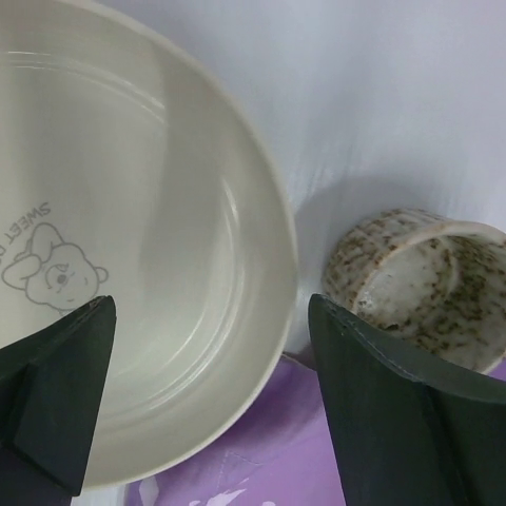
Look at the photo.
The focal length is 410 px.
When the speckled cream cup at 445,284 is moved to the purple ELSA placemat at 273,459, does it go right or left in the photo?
left
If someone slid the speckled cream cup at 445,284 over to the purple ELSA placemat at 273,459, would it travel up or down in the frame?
down
